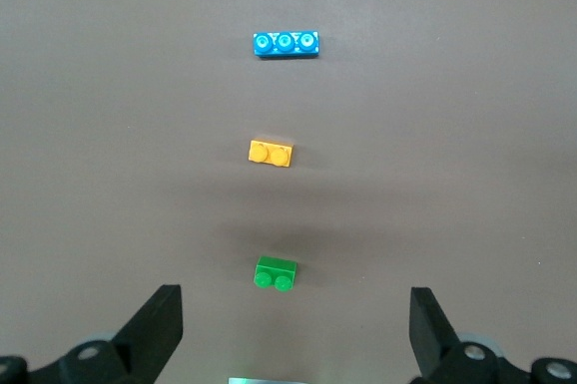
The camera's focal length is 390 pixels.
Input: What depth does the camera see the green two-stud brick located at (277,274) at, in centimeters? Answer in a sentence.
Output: The depth of the green two-stud brick located at (277,274) is 61.2 cm.
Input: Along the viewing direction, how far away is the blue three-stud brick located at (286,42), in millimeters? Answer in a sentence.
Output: Along the camera's viewing axis, the blue three-stud brick located at (286,42) is 553 mm out.
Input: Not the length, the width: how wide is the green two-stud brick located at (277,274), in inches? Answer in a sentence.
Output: For the green two-stud brick located at (277,274), the width is 2.4 in.
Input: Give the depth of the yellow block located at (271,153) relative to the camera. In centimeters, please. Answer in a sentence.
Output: The range from the camera to the yellow block located at (271,153) is 58.0 cm.
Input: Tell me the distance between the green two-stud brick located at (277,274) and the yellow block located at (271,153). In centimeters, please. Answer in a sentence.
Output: The actual distance between the green two-stud brick located at (277,274) and the yellow block located at (271,153) is close to 19.6 cm.
